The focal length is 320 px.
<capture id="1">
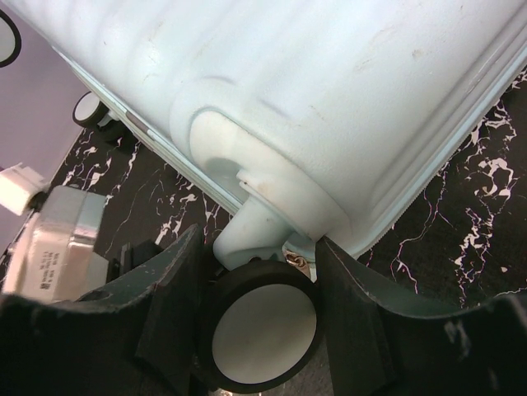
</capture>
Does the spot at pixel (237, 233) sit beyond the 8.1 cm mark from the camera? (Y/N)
Y
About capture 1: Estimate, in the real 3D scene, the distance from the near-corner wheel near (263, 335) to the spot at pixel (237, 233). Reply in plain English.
Straight-line distance, the near-corner wheel near (263, 335) to the spot at pixel (237, 233): 4.1 cm.
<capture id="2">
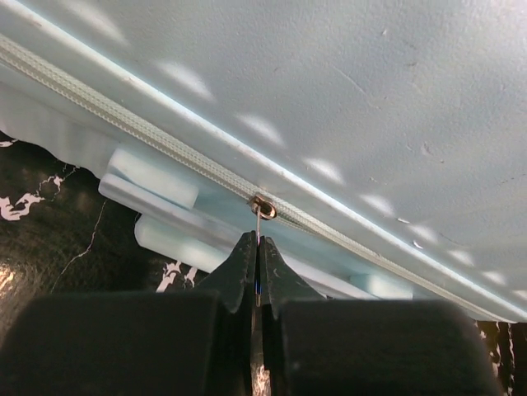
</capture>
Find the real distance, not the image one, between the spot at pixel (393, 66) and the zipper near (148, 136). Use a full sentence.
The distance separating the spot at pixel (393, 66) and the zipper near (148, 136) is roughly 8.8 cm.
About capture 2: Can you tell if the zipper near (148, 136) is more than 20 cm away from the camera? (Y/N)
N
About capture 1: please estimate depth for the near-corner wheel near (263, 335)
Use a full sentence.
Looking through the camera, the near-corner wheel near (263, 335) is about 12.6 cm away.
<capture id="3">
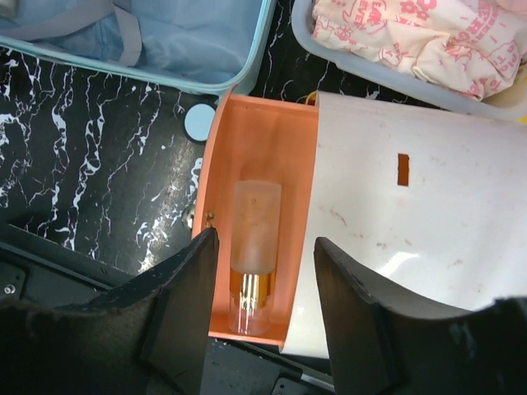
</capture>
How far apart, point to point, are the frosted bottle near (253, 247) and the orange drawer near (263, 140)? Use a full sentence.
The distance from the frosted bottle near (253, 247) to the orange drawer near (263, 140) is 8.2 cm.
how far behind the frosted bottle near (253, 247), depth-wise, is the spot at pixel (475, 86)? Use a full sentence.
The additional distance from the camera to the spot at pixel (475, 86), beyond the frosted bottle near (253, 247), is 7.9 cm.
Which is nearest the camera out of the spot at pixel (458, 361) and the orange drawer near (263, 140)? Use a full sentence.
Looking at the spot at pixel (458, 361) and the orange drawer near (263, 140), what sits nearer the lens is the spot at pixel (458, 361).
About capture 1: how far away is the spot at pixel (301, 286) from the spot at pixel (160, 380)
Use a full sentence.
In the real scene, the spot at pixel (160, 380) and the spot at pixel (301, 286) are separated by 6.9 cm, point to point.
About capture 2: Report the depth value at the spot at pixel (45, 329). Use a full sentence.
From the look of it, the spot at pixel (45, 329) is 3.1 cm from the camera.
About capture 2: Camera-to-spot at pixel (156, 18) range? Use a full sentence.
The depth of the spot at pixel (156, 18) is 8.8 cm.
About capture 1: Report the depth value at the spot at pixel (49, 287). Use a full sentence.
Relative to the camera, the spot at pixel (49, 287) sits at a depth of 14.5 cm.
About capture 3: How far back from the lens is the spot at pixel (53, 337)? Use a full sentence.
The spot at pixel (53, 337) lies at roughly 4.3 cm from the camera.
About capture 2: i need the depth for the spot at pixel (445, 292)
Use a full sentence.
The spot at pixel (445, 292) sits 20.0 cm from the camera.
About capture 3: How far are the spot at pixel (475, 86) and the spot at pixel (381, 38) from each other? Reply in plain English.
Straight-line distance, the spot at pixel (475, 86) to the spot at pixel (381, 38): 10.6 cm.
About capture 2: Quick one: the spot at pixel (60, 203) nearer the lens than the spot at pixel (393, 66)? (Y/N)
N
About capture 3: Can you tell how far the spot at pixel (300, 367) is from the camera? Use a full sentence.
From the look of it, the spot at pixel (300, 367) is 47.8 cm from the camera.
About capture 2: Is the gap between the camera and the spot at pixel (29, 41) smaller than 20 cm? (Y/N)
Y
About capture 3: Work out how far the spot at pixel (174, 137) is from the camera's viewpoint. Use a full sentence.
The estimated depth of the spot at pixel (174, 137) from the camera is 45.0 cm.
